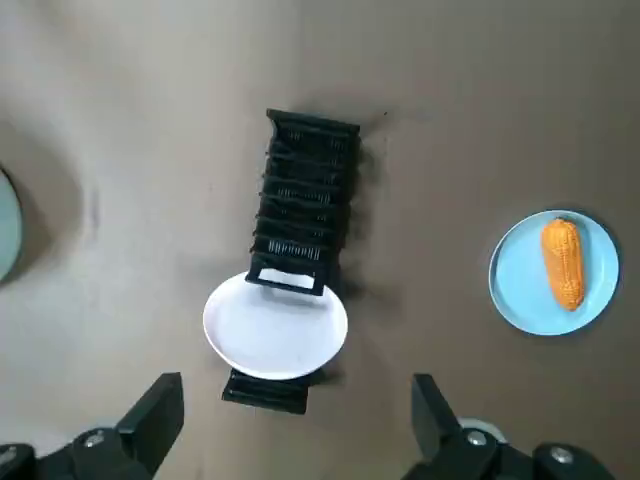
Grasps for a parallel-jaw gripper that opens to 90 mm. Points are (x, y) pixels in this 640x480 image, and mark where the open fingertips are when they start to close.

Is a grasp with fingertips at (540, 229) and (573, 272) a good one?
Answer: No

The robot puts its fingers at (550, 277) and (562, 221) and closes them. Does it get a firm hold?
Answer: No

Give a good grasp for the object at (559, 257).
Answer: [[532, 267], [584, 257]]

